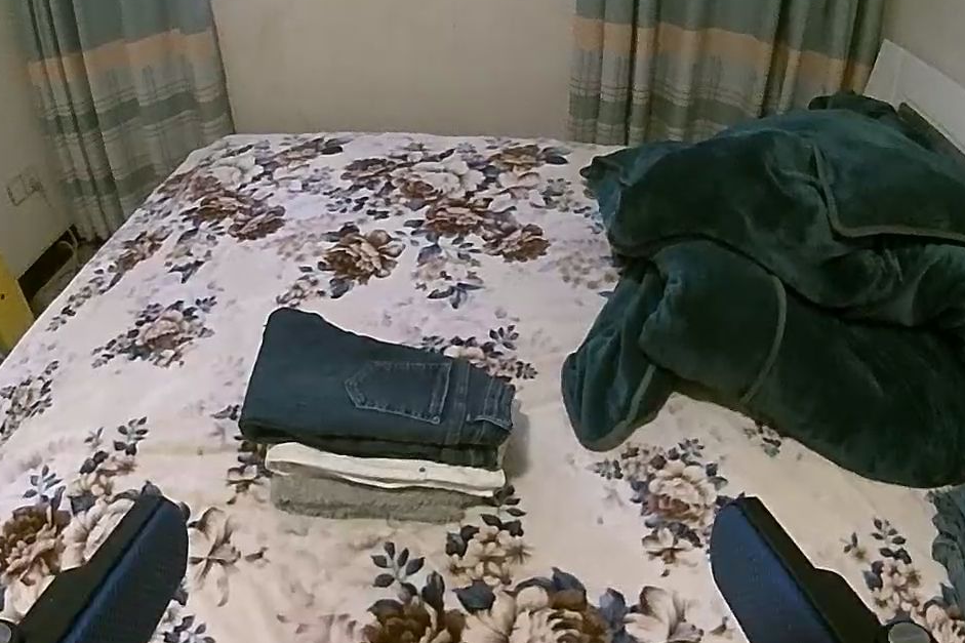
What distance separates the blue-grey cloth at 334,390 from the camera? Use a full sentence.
The blue-grey cloth at 334,390 is at a depth of 77 cm.
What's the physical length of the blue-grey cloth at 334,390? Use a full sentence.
End to end, the blue-grey cloth at 334,390 spans about 34 cm.
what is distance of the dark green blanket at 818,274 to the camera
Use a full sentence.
From where the picture was taken, the dark green blanket at 818,274 is about 81 cm away.
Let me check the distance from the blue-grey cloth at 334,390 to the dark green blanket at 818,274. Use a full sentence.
The 3D distance between the blue-grey cloth at 334,390 and the dark green blanket at 818,274 comes to 71 cm.
